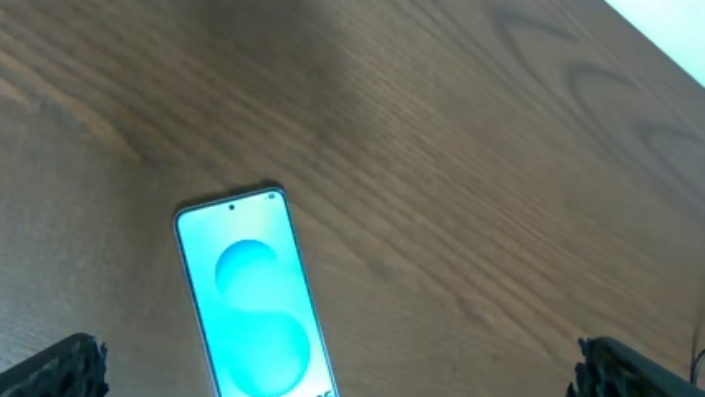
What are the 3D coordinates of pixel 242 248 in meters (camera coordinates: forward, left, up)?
(0.317, 0.065, -0.030)

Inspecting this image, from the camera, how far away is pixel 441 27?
0.424 meters

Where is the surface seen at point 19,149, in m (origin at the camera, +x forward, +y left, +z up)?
(0.275, 0.175, 0.026)

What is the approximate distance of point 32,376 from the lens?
0.253 feet

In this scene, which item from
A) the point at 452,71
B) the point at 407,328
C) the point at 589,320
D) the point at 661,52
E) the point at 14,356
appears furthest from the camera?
the point at 661,52

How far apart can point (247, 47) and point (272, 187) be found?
0.093 m

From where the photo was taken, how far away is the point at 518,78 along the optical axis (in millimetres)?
459

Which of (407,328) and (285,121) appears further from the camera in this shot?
(407,328)

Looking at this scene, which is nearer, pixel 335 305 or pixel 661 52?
pixel 335 305

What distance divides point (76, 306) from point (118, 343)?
0.029m

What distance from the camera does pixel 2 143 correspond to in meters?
0.272

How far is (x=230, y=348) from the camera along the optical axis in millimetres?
308

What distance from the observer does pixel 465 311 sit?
15.78 inches

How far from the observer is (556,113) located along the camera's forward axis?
0.476m

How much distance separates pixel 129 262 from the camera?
295mm

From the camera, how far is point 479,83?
43.6cm

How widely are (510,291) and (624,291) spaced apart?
5.41 inches

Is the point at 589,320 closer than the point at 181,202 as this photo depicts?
No

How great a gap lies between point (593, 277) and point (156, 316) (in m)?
0.361

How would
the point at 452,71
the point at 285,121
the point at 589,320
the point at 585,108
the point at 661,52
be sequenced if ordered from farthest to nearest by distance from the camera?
the point at 661,52
the point at 585,108
the point at 589,320
the point at 452,71
the point at 285,121

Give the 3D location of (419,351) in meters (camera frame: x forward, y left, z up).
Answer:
(0.377, -0.046, -0.106)

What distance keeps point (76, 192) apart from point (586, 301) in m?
0.401

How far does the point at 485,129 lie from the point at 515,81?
59 mm
